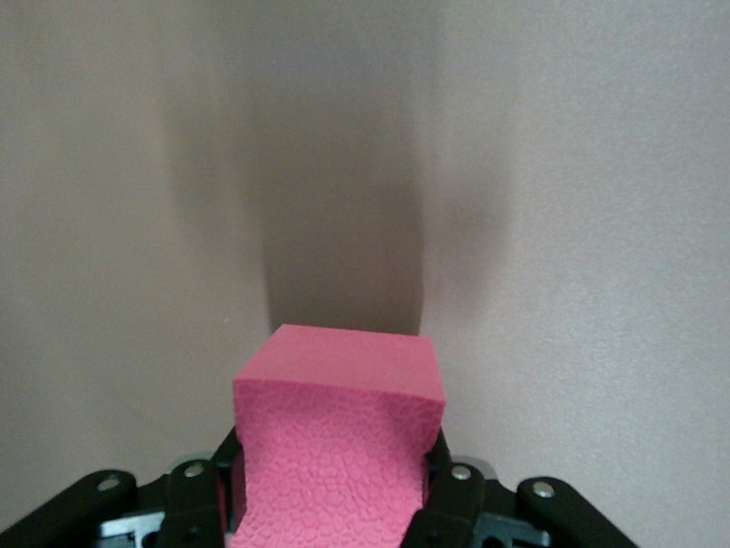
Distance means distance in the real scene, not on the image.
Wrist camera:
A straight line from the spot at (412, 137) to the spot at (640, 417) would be 14.8 cm long.
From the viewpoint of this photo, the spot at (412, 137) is 17.6 cm away.
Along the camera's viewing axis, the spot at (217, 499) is 10.0 cm out.
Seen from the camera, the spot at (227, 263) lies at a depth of 21.3 cm.
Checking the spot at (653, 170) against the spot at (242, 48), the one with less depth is the spot at (653, 170).
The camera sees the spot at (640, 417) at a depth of 18.2 cm.
